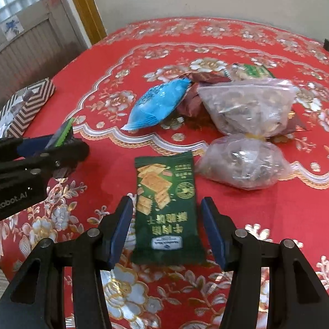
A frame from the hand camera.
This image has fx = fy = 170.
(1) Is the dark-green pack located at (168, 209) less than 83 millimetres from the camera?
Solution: No.
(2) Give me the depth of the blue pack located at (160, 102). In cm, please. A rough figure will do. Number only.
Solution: 16
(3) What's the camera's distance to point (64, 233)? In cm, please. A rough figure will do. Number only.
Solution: 14
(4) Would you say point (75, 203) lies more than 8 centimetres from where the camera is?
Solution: Yes.
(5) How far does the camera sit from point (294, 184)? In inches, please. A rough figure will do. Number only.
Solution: 5
